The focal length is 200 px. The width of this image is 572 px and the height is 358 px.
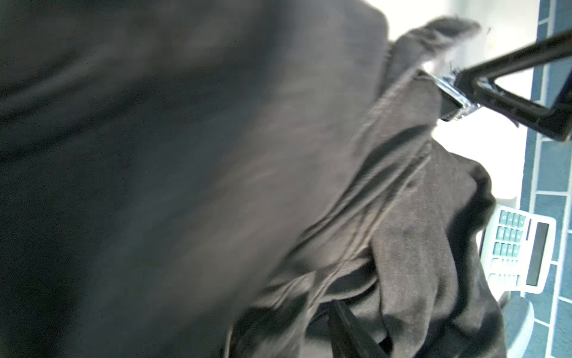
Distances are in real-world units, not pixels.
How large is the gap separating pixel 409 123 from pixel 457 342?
172 millimetres

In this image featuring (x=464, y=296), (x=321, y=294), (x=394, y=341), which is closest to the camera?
(x=321, y=294)

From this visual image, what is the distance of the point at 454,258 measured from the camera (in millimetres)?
170

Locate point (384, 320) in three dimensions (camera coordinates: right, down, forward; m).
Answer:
(0.064, 0.086, 0.129)

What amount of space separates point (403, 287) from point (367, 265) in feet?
0.10

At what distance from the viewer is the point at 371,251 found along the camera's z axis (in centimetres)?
12.6

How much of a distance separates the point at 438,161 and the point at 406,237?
2.41 inches

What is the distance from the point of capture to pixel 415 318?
0.13 meters

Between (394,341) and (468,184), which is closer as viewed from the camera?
(394,341)

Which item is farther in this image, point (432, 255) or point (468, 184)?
point (468, 184)

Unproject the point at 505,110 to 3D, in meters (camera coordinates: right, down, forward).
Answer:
(0.138, -0.040, 0.130)

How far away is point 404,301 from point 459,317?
7.0 cm

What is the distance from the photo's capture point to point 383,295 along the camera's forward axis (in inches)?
4.98

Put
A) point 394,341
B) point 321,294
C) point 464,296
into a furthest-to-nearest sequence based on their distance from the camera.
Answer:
point 464,296 > point 394,341 > point 321,294

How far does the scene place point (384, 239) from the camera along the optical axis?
0.13 m

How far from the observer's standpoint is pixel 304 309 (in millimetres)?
107

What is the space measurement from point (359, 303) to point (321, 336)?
0.098 ft

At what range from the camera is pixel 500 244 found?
0.31m

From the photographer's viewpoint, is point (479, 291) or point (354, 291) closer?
point (354, 291)

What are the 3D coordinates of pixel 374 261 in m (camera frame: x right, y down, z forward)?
(0.055, 0.048, 0.124)

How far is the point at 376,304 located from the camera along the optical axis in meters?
0.13

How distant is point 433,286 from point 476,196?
93mm

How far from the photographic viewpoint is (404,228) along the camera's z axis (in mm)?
134
